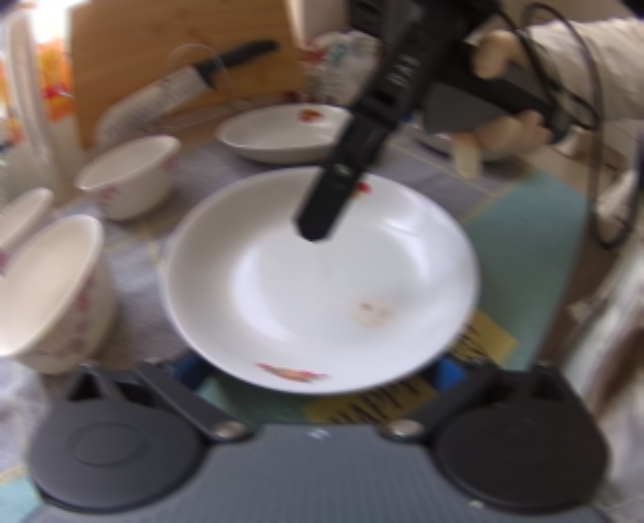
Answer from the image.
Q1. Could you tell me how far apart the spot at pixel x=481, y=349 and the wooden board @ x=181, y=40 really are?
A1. The distance from the spot at pixel x=481, y=349 to the wooden board @ x=181, y=40 is 19.4 inches.

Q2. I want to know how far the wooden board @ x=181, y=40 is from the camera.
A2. The wooden board @ x=181, y=40 appears at a camera distance of 11.7 inches.

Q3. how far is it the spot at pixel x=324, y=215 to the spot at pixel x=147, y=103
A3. Between the spot at pixel x=324, y=215 and the spot at pixel x=147, y=103, the distance is 13.6 inches.

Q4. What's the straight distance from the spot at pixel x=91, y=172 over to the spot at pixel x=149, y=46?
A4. distance from the spot at pixel x=91, y=172 to the spot at pixel x=149, y=46 is roughly 8.5 inches

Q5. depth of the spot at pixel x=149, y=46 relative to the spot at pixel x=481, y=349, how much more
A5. Subtracting the depth of the spot at pixel x=481, y=349 from that of the spot at pixel x=149, y=46 gives 5.1 inches.

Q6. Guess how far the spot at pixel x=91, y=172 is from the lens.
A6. The z-distance from the camera to the spot at pixel x=91, y=172 is 9.0 inches.

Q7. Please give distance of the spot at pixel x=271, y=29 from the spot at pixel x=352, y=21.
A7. The estimated distance from the spot at pixel x=352, y=21 to the spot at pixel x=271, y=29 is 11.1 inches.

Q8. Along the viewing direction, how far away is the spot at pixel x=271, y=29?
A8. The camera is separated from the spot at pixel x=271, y=29 by 13.9 inches.

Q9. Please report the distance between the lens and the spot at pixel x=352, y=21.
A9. From where the picture was taken, the spot at pixel x=352, y=21 is about 6.6 inches away.

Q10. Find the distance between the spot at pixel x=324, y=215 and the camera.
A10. The spot at pixel x=324, y=215 lies at roughly 5.4 inches from the camera.

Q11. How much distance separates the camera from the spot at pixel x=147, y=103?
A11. The estimated depth of the spot at pixel x=147, y=103 from the camera is 12.1 inches.

